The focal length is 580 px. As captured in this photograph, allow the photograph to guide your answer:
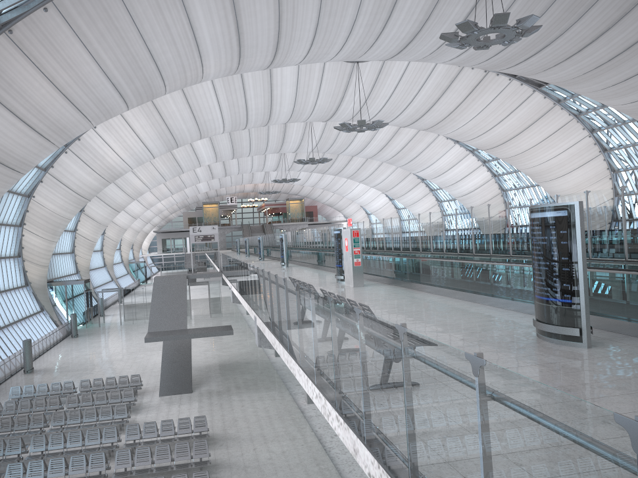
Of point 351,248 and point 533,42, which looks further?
point 533,42

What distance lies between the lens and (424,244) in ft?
64.0

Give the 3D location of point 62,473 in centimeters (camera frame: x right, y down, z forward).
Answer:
(-706, 645, 1607)

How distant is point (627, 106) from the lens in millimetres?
37701

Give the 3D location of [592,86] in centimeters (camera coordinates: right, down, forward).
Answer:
(1705, -952, 3644)

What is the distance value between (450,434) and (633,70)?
120 feet

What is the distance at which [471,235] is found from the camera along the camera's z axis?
1615cm

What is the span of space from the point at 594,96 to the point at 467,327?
34.4 meters

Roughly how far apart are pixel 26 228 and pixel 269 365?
77.1ft

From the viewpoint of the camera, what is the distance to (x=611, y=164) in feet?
165

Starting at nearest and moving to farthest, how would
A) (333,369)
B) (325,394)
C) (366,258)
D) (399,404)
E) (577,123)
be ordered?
(399,404) → (333,369) → (325,394) → (366,258) → (577,123)

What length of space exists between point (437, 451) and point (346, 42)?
3021cm

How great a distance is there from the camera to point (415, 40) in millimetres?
31709

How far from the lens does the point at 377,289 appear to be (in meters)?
16.8

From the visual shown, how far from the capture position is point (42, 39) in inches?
911

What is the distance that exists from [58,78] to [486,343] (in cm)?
2314

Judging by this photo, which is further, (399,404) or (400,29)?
(400,29)

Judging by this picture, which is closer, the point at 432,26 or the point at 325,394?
the point at 325,394

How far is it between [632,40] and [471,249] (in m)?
22.4

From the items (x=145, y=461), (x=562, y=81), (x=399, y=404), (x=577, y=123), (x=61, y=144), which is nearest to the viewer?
(x=399, y=404)

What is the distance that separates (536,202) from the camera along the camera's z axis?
42.5 feet

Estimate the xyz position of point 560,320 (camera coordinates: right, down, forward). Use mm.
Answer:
(3190, 1079, 7737)

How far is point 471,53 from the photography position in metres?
33.9
